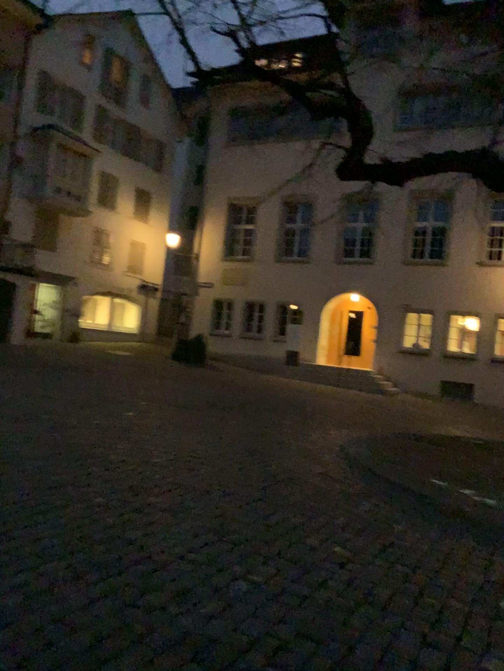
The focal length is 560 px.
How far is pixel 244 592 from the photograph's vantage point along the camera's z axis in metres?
2.77

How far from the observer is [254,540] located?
3496mm

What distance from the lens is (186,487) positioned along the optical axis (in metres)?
4.45

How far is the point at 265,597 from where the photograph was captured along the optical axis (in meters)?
2.74

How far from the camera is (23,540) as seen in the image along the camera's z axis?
3119 mm

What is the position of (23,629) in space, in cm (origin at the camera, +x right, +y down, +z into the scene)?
(-92, 122, 226)

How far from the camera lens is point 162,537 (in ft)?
11.0

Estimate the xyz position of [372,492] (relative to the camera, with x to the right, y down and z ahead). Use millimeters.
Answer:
(1073, 1453, 4930)

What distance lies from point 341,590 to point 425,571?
0.65m

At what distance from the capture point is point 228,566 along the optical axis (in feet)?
10.1

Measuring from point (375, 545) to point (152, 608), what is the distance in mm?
1678

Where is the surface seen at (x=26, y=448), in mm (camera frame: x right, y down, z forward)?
(-1998, 1069, 4973)

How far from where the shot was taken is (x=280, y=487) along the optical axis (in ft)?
15.7

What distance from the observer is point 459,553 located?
3621 millimetres
